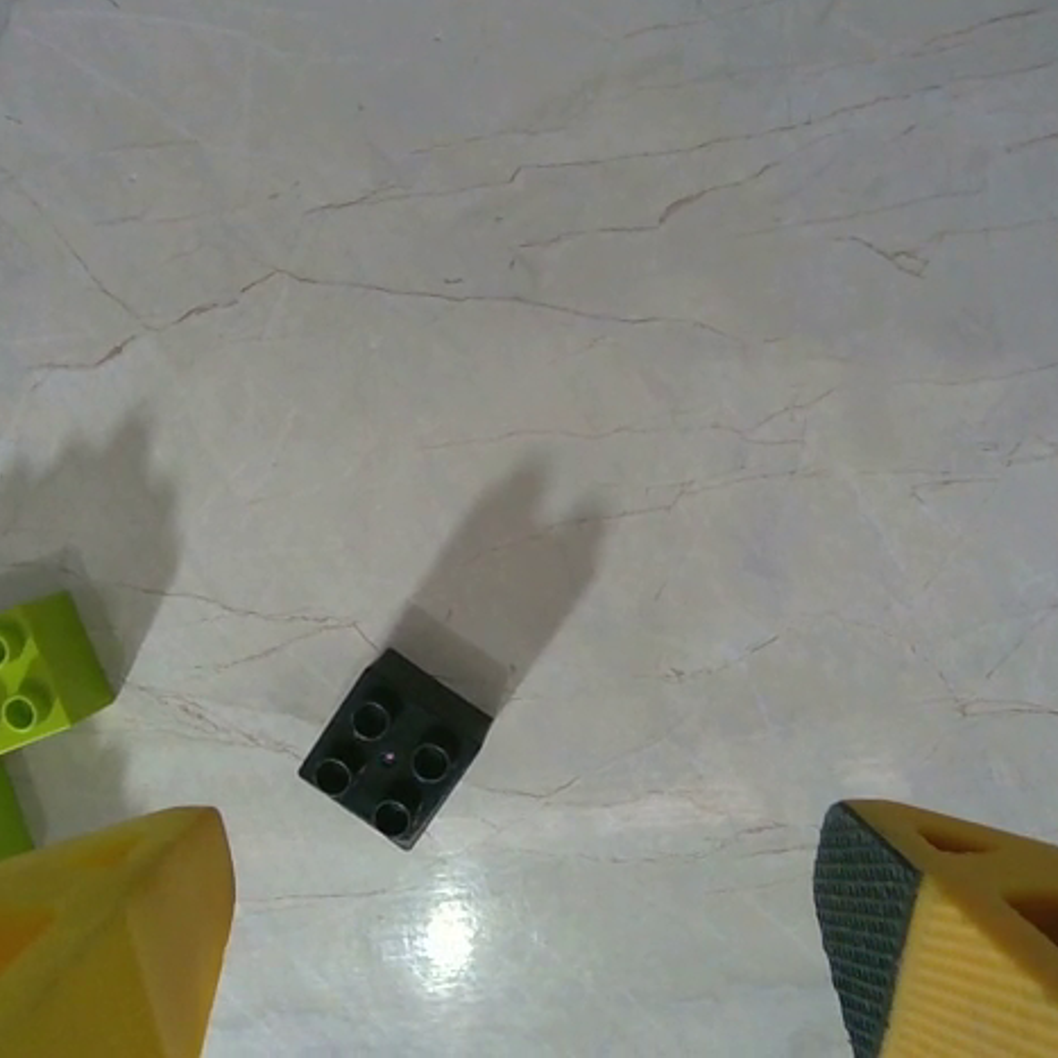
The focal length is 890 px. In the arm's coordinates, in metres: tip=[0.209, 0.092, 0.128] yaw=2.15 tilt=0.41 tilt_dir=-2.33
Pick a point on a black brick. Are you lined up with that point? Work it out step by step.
Black brick: at (397, 748)
Where the gripper would land: (574, 635)
Gap right in the picture ≈ -0.039 m
Gap up in the picture ≈ -0.022 m
Picture right, in the arm's axes = (cos(yaw), sin(yaw)) = (cos(2.15), sin(2.15)) = (-0.547, 0.837)
Picture up, in the arm's axes = (-sin(yaw), cos(yaw)) = (-0.837, -0.547)
Move = gap right * picture right + gap up * picture up = -0.039 * (-0.547, 0.837) + (-0.022) * (-0.837, -0.547) = (0.040, -0.021) m
Target = tip + move = (0.209, 0.092) + (0.040, -0.021) = (0.249, 0.071) m
Distance to move = sqrt(0.040^2 + (-0.021)^2) = 0.045 m
Lined up (within 0.02 m)? 0.045 >= 0.02, so no
